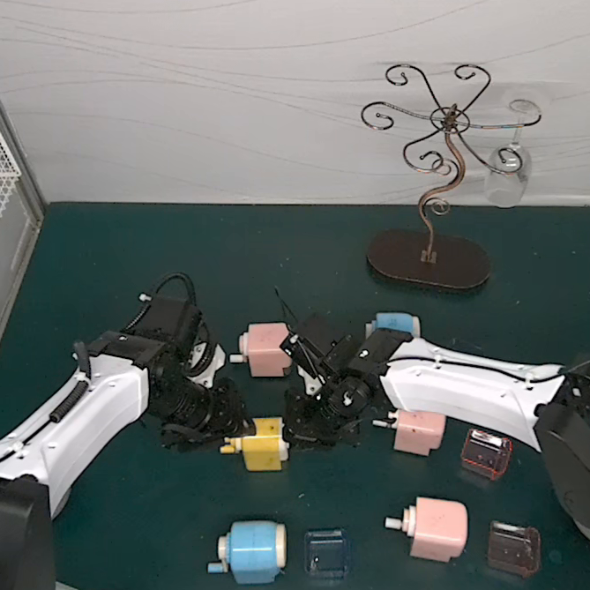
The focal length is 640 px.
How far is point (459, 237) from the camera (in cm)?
117.4
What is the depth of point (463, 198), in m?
1.028
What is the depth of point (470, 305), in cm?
109.6
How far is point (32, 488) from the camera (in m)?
0.447
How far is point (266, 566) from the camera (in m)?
0.766
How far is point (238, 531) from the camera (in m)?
0.774
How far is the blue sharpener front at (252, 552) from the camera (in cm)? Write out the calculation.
Opposite edges: (217, 552), (287, 552)
True span ≈ 8.4 cm
Span in pixels = 287 - 217 = 70 px
Depth = focal length · true span / span in pixels = 640 · 8.4 / 70 = 76.8 cm
